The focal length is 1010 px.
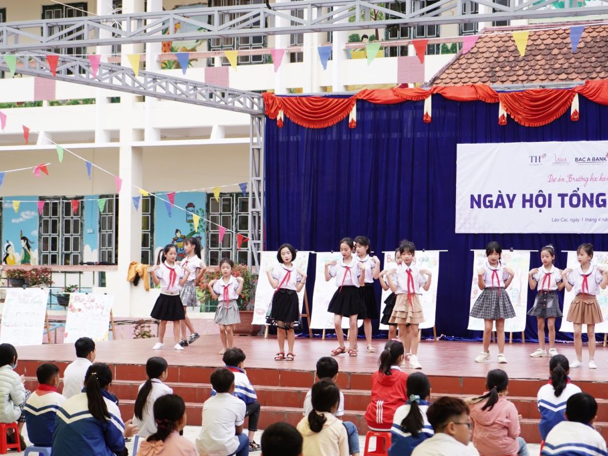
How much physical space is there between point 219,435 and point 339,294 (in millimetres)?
5378

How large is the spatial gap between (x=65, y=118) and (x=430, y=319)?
9.01 metres

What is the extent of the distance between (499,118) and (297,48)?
4.51 meters

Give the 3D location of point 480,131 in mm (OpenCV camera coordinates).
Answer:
(2290, -1251, 13123)

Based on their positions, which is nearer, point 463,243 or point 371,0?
point 371,0

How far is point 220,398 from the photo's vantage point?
5.80m

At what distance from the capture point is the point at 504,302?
10155 mm

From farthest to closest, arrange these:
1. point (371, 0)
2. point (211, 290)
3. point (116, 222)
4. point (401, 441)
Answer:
point (116, 222) > point (211, 290) > point (371, 0) > point (401, 441)

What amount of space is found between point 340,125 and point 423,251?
2.12m

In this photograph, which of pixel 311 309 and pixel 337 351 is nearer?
pixel 337 351

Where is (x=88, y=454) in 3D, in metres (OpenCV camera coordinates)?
(-1.14, 1.20, 5.35)

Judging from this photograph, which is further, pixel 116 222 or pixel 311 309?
pixel 116 222

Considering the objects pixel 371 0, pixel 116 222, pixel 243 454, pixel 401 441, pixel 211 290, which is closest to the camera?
pixel 401 441

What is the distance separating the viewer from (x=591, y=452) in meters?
4.41

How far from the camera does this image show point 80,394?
535 centimetres

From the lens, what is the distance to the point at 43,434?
6286mm

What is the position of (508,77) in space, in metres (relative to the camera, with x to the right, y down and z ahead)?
(2.73, -2.02, 13.50)

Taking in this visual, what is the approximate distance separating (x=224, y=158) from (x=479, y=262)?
24.8 ft

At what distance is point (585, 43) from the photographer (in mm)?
13491

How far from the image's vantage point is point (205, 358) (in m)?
10.6

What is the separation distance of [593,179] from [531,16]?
418 centimetres

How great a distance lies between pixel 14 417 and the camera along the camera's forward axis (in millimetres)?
7289

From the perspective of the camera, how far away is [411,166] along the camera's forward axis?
13511 millimetres
